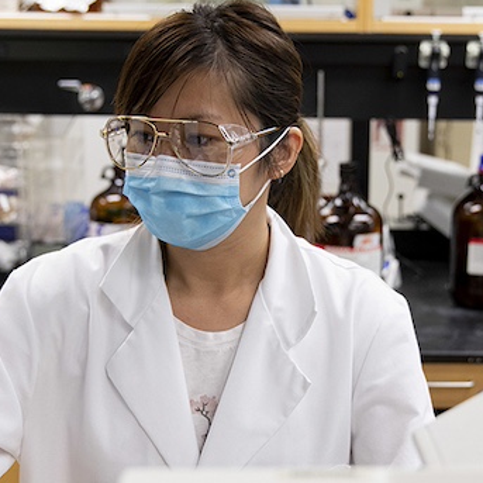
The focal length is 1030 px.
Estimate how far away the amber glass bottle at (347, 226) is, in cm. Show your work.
Endpoints: (355, 164), (350, 261)
Physical size ≈ 22.5 cm
Apparent size = √((355 − 350)² + (261 − 164)²) = 97 px
Depth = focal length × physical size / apparent size = 1030 × 22.5 / 97 = 238.9 cm
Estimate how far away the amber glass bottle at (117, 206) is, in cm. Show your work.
Endpoints: (114, 167), (114, 232)
Physical size ≈ 15.8 cm
Apparent size = 232 − 167 = 65 px
Depth = focal length × physical size / apparent size = 1030 × 15.8 / 65 = 250.4 cm
